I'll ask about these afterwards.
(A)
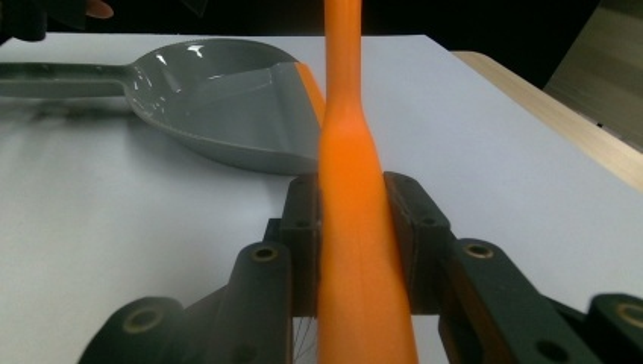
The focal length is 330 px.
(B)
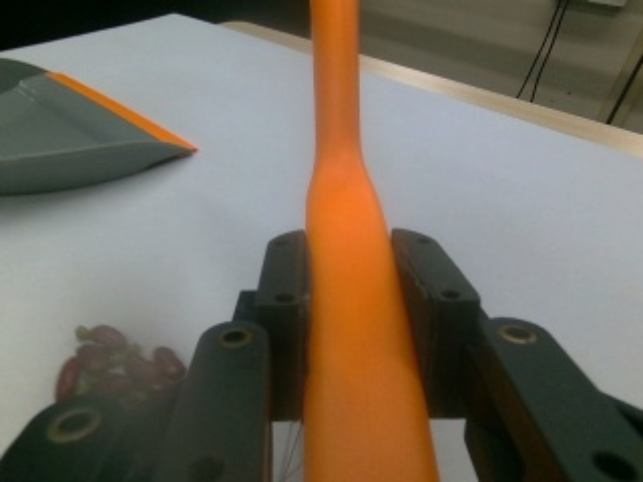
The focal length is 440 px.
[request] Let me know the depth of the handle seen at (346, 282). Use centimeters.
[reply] From the lens, the handle seen at (346, 282) is about 8.6 centimetres away.
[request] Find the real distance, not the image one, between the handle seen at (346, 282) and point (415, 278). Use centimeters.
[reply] The Euclidean distance from the handle seen at (346, 282) to point (415, 278) measures 1.3 centimetres.
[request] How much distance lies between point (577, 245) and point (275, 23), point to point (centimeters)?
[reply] In the real scene, point (577, 245) and point (275, 23) are separated by 110.8 centimetres, point to point.
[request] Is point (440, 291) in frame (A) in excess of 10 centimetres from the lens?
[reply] no
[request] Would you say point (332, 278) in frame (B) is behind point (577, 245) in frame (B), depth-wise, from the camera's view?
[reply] no
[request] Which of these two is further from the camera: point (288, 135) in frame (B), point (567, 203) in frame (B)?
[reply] Measured from the camera, the farther of point (288, 135) in frame (B) and point (567, 203) in frame (B) is point (288, 135) in frame (B).
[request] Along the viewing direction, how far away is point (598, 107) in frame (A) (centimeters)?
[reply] In camera coordinates, point (598, 107) in frame (A) has a depth of 116.7 centimetres.
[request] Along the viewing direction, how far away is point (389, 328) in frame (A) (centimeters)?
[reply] The camera is separated from point (389, 328) in frame (A) by 6.5 centimetres.
